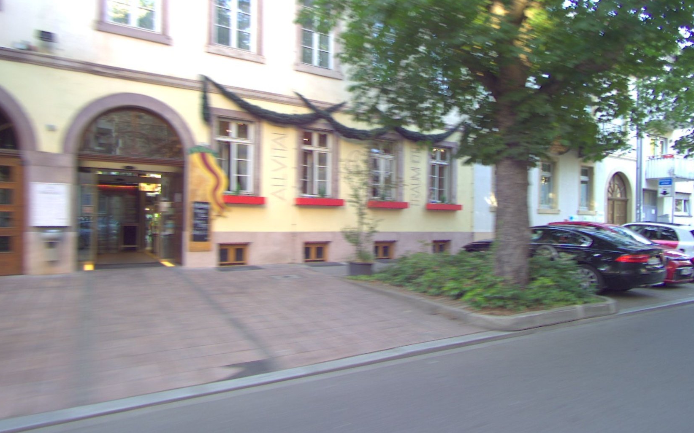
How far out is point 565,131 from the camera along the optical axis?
740 centimetres

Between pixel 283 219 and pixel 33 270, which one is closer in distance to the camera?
pixel 33 270

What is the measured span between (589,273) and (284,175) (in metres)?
7.50

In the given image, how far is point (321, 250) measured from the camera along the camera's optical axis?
12039mm

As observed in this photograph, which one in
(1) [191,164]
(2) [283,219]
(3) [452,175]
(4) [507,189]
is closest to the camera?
(4) [507,189]

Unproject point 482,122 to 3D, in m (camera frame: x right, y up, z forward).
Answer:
(2.28, 1.52, 7.11)

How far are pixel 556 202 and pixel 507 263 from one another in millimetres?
12846

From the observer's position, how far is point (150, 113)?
31.7ft

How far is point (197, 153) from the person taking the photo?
9.96 meters

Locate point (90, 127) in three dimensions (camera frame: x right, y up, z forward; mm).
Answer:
(-6696, 2238, 10609)

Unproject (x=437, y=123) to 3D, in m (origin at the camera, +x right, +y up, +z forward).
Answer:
(1.85, 1.83, 8.57)

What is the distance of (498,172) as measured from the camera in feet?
22.8

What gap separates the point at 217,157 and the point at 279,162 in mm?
1630

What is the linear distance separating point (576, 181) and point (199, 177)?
16.3m

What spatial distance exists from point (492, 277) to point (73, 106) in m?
8.94

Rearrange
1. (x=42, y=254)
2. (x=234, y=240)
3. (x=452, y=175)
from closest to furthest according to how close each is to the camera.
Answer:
1. (x=42, y=254)
2. (x=234, y=240)
3. (x=452, y=175)

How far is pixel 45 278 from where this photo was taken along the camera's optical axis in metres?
8.04

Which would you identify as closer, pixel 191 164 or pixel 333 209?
pixel 191 164

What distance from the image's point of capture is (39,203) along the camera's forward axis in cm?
831

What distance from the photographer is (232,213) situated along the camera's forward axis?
1049 cm

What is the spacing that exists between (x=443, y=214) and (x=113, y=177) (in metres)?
11.3

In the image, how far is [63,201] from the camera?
852 cm

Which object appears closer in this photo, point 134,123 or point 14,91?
point 14,91
